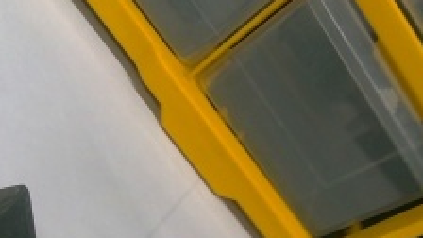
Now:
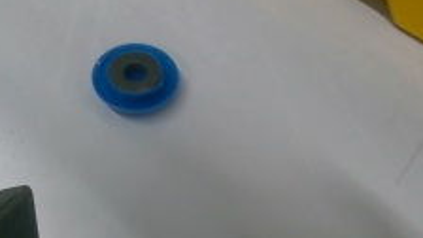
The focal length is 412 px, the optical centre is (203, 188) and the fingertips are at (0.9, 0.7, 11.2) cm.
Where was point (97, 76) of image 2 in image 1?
out of view
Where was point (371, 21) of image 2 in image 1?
[145, 115]
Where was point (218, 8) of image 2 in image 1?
[27, 47]
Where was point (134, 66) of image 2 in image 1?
out of view
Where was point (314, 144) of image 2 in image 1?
[88, 195]
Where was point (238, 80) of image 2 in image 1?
[34, 118]
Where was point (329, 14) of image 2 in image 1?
[118, 96]
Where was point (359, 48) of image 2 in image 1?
[134, 131]
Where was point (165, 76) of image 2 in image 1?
out of view
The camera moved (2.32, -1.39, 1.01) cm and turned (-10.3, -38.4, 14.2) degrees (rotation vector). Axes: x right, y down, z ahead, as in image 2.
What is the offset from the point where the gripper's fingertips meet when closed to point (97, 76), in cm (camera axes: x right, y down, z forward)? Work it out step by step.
Match in image 1: out of view, so can't triangulate
Depth by eye ≈ 13.8 cm
Right of the camera = (x − centre x) × depth ÷ focal length = (97 − 203) × 13.8 ÷ 412 = -3.6 cm
Down from the camera = (y − centre y) × depth ÷ focal length = (76 − 188) × 13.8 ÷ 412 = -3.8 cm
From the fingertips = (right, down, depth) − fingertips = (-3.6, -3.8, 13.8) − (0.9, 0.7, 11.2) = (-4.5, -4.5, 2.6) cm
Between the fingers? no
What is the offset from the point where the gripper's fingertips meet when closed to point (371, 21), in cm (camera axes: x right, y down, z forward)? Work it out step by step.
Match in image 1: (145, 115)
Lens distortion: small
Corrected for the turn = (145, 115) rotated by (10.3, 38.4, -14.2) degrees = (414, -2)
Parallax in x = 414 − 371 = 43 px
Pixels from centre = 414 − 203 = 211 px
Depth = (focal length × move right − pixels from centre × move ahead) ÷ parallax = (412 × 2.32 − 211 × 1.01) ÷ 43 = (955.84 − 213.11) ÷ 43 = 742.73 ÷ 43 = 17.3 cm
Right of the camera = (x − centre x) × depth ÷ focal length = (371 − 203) × 17.3 ÷ 412 = 7.1 cm
Down from the camera = (y − centre y) × depth ÷ focal length = (21 − 188) × 17.3 ÷ 412 = -7.0 cm
From the fingertips = (right, down, depth) − fingertips = (7.1, -7.0, 17.3) − (0.9, 0.7, 11.2) = (6.2, -7.7, 6.1) cm
Between the fingers? no
